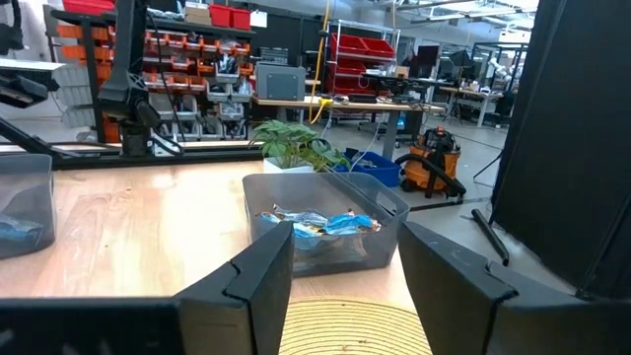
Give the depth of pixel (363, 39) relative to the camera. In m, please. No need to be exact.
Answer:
4.48 meters.
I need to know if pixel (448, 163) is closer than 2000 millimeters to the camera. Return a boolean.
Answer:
False
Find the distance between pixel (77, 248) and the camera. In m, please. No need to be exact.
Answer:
0.38 meters.
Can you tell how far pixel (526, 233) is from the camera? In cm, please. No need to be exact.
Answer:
209 centimeters.
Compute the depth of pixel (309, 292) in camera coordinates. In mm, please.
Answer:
350 millimeters.
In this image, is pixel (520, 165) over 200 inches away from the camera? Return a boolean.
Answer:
False
